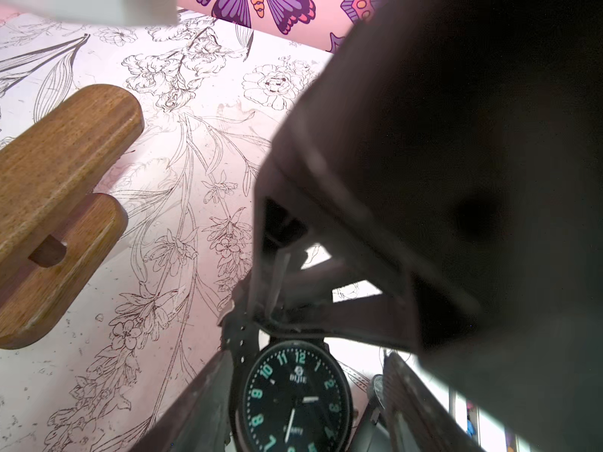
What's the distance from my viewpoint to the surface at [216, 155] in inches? From the look of it, the surface at [216, 155] is 12.2 inches from the camera.
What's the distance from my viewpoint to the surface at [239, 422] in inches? From the look of it, the surface at [239, 422] is 3.4 inches from the camera.
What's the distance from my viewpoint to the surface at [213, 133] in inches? From the look of it, the surface at [213, 133] is 12.9 inches from the camera.
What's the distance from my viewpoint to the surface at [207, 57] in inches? From the look of it, the surface at [207, 57] is 16.2 inches from the camera.
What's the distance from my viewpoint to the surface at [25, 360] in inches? From the look of it, the surface at [25, 360] is 7.6 inches from the camera.
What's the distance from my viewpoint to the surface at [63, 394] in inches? From the look of it, the surface at [63, 394] is 7.3 inches from the camera.
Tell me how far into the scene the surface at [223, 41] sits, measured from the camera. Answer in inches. The range from the camera to the surface at [223, 41] is 17.2 inches.
